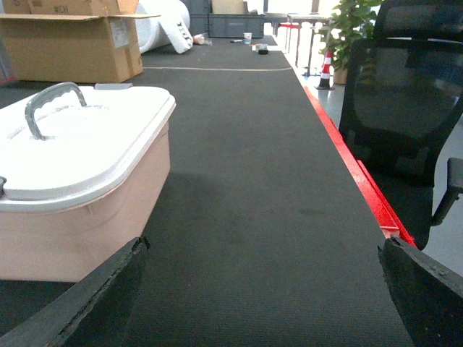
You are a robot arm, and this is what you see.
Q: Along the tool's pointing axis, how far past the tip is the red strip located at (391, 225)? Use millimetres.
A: Roughly 278 mm.
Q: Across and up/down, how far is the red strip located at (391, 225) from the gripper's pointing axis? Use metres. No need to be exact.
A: The gripper should go 0.23 m to the right and 0.21 m down.
